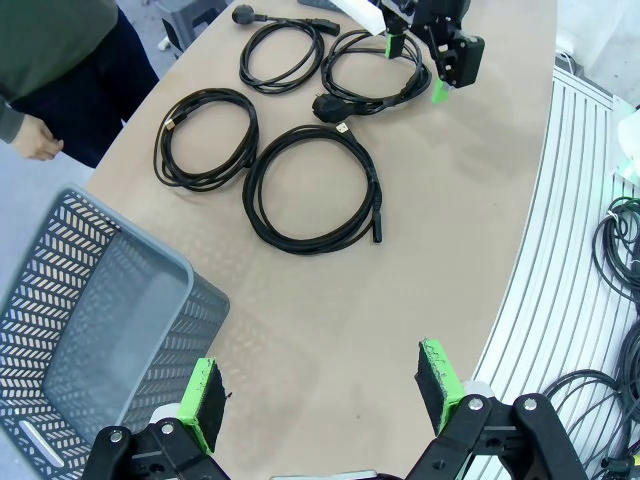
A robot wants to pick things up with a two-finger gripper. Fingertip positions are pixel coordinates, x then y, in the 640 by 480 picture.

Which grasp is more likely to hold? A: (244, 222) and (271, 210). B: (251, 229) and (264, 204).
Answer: A

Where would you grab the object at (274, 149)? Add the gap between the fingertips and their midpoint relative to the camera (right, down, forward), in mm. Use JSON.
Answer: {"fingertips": [[238, 205], [271, 197]], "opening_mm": 43, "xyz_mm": [-79, -53, 436]}

